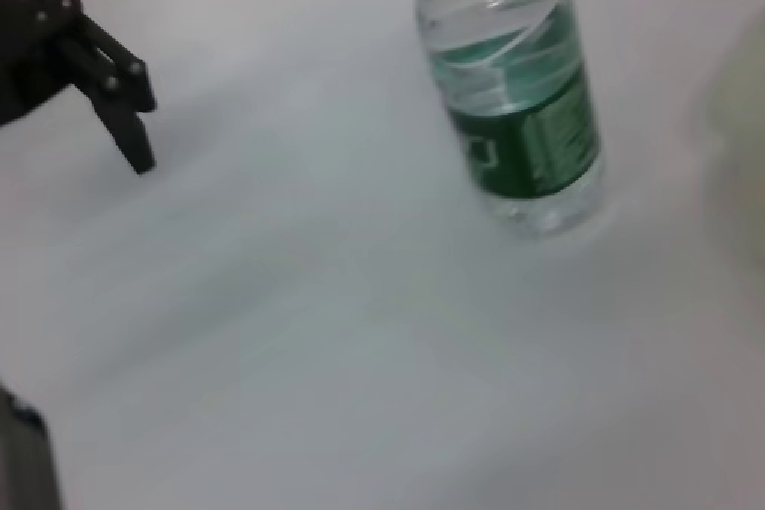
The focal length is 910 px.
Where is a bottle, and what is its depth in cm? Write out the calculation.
Pixel: (494, 3)
Endpoints: (436, 82), (580, 51)
Apparent span = sqrt((580 - 436)^2 + (82 - 51)^2) = 147 px
True span ≈ 5.7 cm
Distance = focal length * true span / apparent span = 910 * 5.7 / 147 = 35.3 cm
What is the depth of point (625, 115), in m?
0.45
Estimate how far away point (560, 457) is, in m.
0.36
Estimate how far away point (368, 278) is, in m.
0.44
